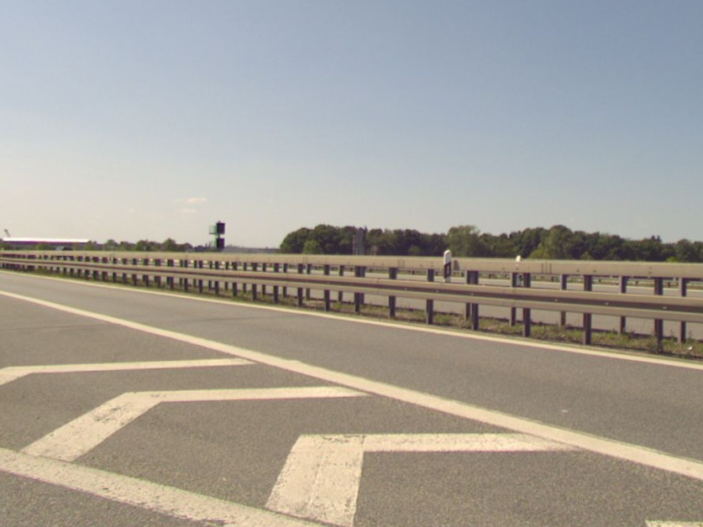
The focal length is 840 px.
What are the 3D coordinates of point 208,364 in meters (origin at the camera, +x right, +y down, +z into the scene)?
(-1.64, 1.14, 9.92)

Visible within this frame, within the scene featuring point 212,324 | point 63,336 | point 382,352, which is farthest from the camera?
point 212,324

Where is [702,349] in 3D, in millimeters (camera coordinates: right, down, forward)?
(4972, 1189, 11593)

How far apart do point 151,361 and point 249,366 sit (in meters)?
1.38

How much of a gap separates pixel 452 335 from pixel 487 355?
99.9 inches

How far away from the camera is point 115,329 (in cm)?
1419

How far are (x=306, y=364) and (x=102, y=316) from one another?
334 inches

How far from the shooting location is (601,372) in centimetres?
897

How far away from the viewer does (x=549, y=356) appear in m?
10.5

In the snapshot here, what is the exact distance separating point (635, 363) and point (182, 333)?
7173 millimetres

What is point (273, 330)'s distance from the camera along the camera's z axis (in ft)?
45.6

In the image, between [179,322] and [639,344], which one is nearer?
[639,344]

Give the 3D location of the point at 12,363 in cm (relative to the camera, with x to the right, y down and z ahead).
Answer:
(-412, 118, 1058)

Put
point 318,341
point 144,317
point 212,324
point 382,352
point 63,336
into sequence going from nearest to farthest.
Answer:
point 382,352, point 318,341, point 63,336, point 212,324, point 144,317

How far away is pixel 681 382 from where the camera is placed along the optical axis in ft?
27.0

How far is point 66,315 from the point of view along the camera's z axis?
17555 mm

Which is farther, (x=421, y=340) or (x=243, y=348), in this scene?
(x=421, y=340)

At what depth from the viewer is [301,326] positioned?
1460 cm

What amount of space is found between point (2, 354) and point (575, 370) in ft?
24.2

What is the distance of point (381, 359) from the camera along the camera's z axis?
1004 centimetres

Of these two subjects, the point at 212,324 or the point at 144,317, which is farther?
the point at 144,317

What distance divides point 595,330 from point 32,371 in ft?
30.5

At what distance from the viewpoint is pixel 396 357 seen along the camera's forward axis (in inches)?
395
